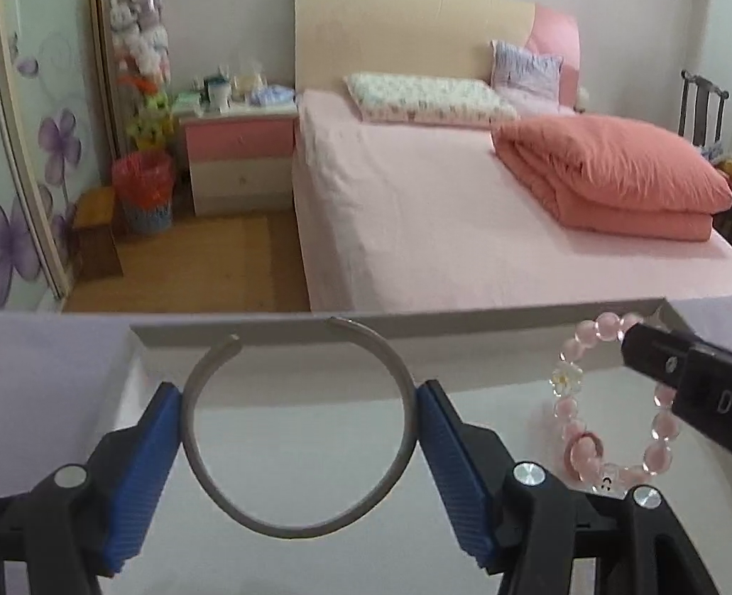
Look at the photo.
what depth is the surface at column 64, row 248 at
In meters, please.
1.28
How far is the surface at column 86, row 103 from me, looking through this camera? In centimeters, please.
142
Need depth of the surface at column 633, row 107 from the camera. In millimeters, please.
2225
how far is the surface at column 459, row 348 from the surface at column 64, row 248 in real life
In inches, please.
61
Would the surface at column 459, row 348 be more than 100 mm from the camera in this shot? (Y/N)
Y
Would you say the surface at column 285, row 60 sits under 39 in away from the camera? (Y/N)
N
